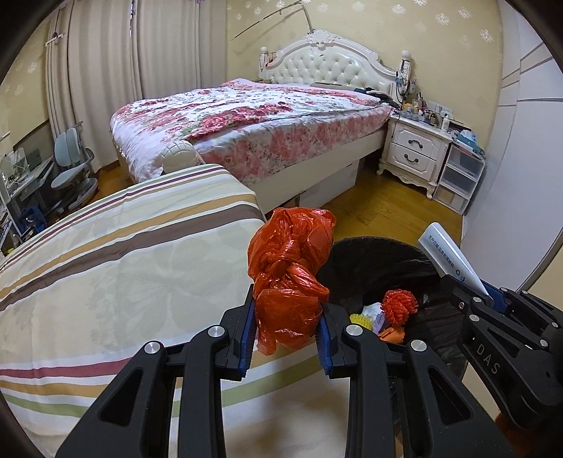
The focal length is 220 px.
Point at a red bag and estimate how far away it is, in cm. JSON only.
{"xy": [288, 250], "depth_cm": 10.0}
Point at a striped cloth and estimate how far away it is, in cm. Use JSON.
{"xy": [149, 263], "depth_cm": 18.8}
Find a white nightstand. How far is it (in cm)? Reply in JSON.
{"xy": [415, 150], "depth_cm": 133.3}
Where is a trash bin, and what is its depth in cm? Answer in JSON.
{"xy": [362, 267], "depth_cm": 33.9}
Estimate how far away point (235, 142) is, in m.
0.581
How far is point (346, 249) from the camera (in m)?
0.318
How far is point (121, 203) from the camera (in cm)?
27.4
